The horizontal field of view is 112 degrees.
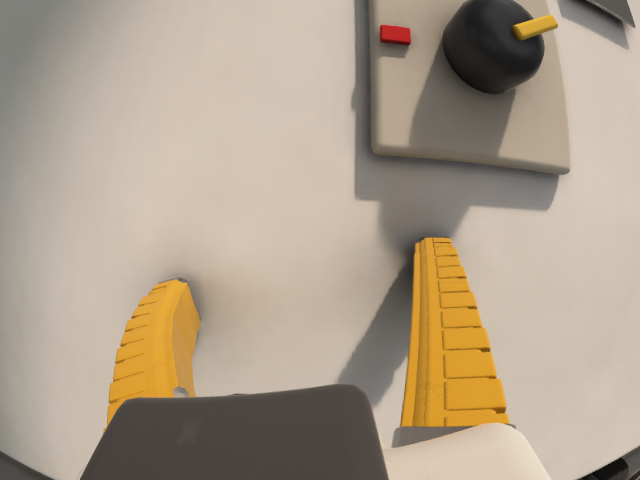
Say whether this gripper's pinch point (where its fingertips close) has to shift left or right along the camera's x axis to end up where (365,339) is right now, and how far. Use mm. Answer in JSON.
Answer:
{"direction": "right", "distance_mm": 35}

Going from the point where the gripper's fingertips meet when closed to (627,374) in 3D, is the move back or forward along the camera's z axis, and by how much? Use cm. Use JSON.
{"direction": "forward", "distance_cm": 2.0}

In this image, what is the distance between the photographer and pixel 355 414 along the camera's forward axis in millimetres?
28

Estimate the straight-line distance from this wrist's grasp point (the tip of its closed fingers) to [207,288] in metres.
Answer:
0.05

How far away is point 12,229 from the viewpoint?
162 mm

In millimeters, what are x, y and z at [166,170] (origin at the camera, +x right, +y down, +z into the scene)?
(-84, -38, 162)

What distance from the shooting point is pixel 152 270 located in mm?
167

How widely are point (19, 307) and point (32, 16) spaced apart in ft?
0.76

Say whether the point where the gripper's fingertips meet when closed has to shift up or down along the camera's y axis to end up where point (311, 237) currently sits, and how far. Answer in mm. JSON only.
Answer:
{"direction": "up", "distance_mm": 23}

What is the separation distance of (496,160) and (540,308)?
0.10 meters

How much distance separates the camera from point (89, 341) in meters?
0.17

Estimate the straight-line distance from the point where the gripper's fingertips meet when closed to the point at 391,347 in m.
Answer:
0.06

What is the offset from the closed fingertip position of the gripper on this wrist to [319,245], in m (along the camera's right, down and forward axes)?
(0.009, -0.019, 0.000)

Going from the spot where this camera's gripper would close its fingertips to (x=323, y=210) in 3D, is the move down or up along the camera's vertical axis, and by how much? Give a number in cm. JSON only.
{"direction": "up", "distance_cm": 3.7}

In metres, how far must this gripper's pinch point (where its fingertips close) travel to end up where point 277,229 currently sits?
0.03

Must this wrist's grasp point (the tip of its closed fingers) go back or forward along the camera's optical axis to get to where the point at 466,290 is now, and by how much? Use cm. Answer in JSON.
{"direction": "back", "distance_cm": 6.4}

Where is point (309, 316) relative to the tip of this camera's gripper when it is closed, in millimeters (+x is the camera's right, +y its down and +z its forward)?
(4, 19, 4)

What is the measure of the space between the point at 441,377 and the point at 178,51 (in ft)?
0.65

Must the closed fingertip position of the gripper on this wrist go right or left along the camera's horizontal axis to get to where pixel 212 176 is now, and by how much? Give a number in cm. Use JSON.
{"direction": "left", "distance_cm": 4.7}

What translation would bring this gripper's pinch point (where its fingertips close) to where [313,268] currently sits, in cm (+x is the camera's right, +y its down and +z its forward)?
(0.6, -0.7, 0.2)
